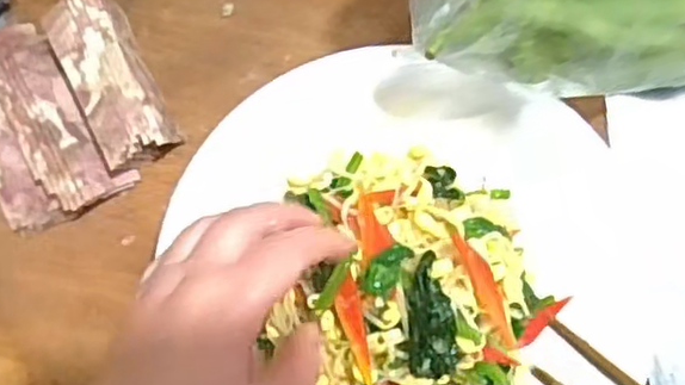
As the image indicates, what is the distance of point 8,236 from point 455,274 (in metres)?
0.231

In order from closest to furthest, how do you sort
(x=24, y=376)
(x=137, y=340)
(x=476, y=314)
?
(x=137, y=340) < (x=476, y=314) < (x=24, y=376)

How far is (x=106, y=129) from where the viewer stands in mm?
389

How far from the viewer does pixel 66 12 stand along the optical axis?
0.393m

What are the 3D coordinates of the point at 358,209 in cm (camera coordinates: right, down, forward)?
(0.7, 0.8, 37.8)

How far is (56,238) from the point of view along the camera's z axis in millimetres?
413

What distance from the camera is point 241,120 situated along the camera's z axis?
39.3 centimetres

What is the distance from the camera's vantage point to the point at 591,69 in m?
0.363

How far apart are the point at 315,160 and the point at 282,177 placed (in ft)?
0.063

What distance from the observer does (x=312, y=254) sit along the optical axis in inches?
12.29

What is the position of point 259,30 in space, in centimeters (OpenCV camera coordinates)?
(-4.6, -8.7, 43.2)

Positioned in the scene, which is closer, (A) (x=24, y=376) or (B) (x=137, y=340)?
(B) (x=137, y=340)

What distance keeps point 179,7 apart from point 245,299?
202mm

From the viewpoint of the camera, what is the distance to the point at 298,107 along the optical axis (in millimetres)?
400

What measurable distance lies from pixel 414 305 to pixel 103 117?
0.177 metres

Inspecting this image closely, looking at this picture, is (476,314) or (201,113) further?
(201,113)

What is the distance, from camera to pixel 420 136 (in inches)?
16.40

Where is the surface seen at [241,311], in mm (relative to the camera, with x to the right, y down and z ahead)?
(-38, 44, 293)

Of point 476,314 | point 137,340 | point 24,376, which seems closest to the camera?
point 137,340

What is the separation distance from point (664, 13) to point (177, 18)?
237 mm

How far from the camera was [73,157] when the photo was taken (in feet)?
1.296

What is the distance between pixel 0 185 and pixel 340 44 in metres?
0.195

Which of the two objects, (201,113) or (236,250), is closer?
(236,250)
